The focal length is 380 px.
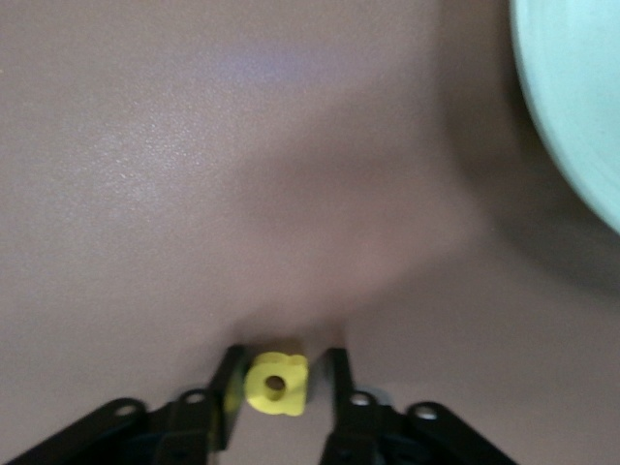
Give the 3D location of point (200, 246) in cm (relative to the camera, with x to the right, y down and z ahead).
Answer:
(-4.4, 0.5, 14.8)

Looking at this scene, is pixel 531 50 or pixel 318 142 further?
pixel 318 142

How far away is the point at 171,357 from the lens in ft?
0.521

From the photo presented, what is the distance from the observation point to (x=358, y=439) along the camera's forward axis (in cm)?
9.2

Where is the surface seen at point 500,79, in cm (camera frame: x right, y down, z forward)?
(6.6, -5.4, 13.1)

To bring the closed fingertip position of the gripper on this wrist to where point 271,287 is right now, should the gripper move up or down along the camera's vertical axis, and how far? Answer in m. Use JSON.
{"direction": "up", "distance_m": 0.038}

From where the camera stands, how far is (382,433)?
0.106m

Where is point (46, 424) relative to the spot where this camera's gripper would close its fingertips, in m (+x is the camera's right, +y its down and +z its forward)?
(-0.109, 0.026, 0.004)

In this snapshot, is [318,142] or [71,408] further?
[71,408]

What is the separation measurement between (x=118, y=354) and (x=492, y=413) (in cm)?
16.3

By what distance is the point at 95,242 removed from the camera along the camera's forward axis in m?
0.149

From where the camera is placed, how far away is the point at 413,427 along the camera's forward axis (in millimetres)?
104

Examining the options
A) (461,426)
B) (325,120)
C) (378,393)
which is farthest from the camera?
(378,393)

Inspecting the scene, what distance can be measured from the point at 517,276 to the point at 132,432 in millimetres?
143

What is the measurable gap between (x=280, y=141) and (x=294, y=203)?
2.4 cm

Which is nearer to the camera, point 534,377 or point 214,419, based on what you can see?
point 214,419

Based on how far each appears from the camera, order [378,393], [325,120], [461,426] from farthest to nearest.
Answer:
[378,393] > [325,120] > [461,426]

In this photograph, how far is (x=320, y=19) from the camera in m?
0.130

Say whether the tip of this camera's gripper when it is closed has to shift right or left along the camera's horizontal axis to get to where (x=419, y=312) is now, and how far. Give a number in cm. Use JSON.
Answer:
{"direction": "right", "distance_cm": 5.4}

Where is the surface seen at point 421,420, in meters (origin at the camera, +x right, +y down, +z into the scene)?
(0.031, 0.053, 0.105)

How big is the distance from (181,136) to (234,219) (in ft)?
0.120

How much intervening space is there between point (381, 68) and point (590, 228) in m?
0.099

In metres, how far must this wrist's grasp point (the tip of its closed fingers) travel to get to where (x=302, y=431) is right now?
0.028

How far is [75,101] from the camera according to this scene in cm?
13.8

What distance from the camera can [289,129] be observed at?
13.8 cm

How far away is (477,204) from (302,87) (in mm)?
78

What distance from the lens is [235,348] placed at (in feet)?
0.508
